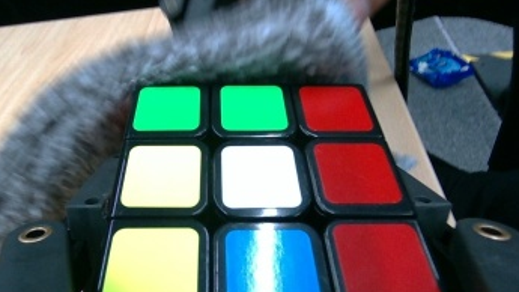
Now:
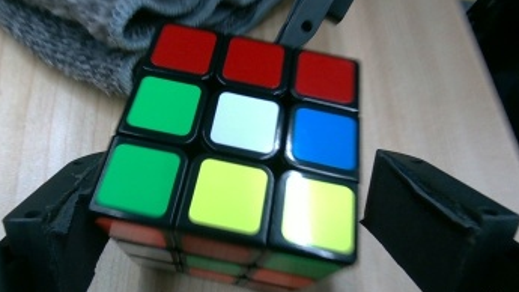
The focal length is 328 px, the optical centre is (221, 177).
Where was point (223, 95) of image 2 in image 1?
moved
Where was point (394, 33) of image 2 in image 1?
hidden
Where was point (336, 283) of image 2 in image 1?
out of view
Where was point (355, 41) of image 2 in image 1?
hidden
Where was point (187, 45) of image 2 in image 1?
moved
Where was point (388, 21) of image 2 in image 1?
hidden
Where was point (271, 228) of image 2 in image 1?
moved
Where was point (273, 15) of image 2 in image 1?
hidden
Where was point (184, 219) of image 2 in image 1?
moved
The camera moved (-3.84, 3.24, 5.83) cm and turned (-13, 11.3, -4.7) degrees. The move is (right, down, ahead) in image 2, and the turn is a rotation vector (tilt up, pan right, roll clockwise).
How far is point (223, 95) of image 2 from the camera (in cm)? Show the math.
In image 1: it moved, so can't triangulate
Estimated depth ≈ 7.2 cm
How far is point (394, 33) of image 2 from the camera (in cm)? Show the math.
In image 1: hidden, so can't triangulate
Estimated depth ≈ 17.6 cm
